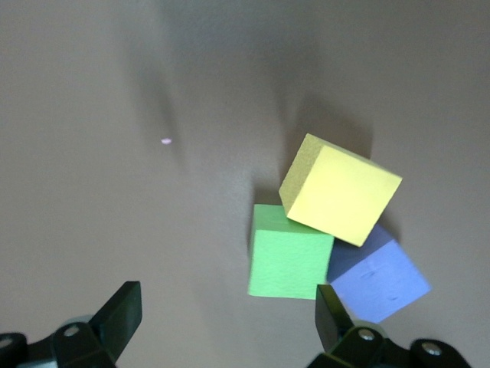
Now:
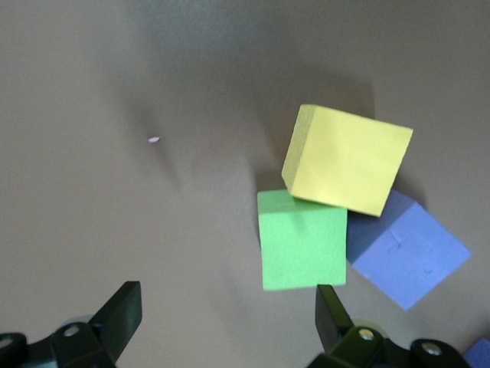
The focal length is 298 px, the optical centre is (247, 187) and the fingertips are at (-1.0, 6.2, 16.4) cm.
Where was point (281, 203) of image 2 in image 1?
[276, 220]
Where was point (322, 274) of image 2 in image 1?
[302, 288]
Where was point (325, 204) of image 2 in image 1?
[315, 229]
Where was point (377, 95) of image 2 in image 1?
[376, 136]
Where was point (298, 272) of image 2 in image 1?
[281, 284]
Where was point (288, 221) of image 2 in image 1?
[281, 239]
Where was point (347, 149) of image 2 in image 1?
[344, 186]
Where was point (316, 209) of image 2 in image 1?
[307, 232]
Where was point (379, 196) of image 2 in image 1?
[363, 231]
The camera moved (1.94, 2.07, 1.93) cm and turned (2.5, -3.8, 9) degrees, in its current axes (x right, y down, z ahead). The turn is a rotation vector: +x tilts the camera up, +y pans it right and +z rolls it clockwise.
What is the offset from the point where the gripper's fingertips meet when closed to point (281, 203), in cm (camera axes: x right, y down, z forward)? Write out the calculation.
Same point in image 1: (276, 220)
Lens distortion: small
Corrected for the turn = (276, 220) rotated by (-2.5, 3.8, -9) degrees = (302, 227)
Shift in y = 227 - 203 = 24 px
Pixels from centre = 227 - 187 = 40 px
Depth = (focal length · move down - pixels from centre · move ahead) / shift = (298 · 2.07 - 40 · 1.93) / 24 = (616.86 - 77.2) / 24 = 539.66 / 24 = 22.5 cm
Right of the camera = (x - centre x) · depth / focal length = (281 - 247) · 22.5 / 298 = 2.6 cm
Down from the camera = (y - centre y) · depth / focal length = (203 - 187) · 22.5 / 298 = 1.2 cm
Offset = (right, down, depth) - fingertips = (2.6, 1.2, 22.5) - (-1.0, 6.2, 16.4) = (3.6, -5.0, 6.1) cm
Is that point where the fingertips would close? no
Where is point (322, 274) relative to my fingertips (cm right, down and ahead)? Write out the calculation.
Same point in image 1: (302, 288)
Lens distortion: small
Corrected for the turn = (302, 288) rotated by (-2.5, 3.8, -9) degrees = (340, 293)
Shift in y = 293 - 274 = 19 px
Pixels from centre = 293 - 187 = 106 px
Depth = (focal length · move down - pixels from centre · move ahead) / shift = (298 · 2.07 - 106 · 1.93) / 19 = (616.86 - 204.58) / 19 = 412.28 / 19 = 21.7 cm
Right of the camera = (x - centre x) · depth / focal length = (322 - 247) · 21.7 / 298 = 5.5 cm
Down from the camera = (y - centre y) · depth / focal length = (274 - 187) · 21.7 / 298 = 6.3 cm
Offset = (right, down, depth) - fingertips = (5.5, 6.3, 21.7) - (-1.0, 6.2, 16.4) = (6.5, 0.1, 5.3) cm
Is that point where the fingertips would close? no
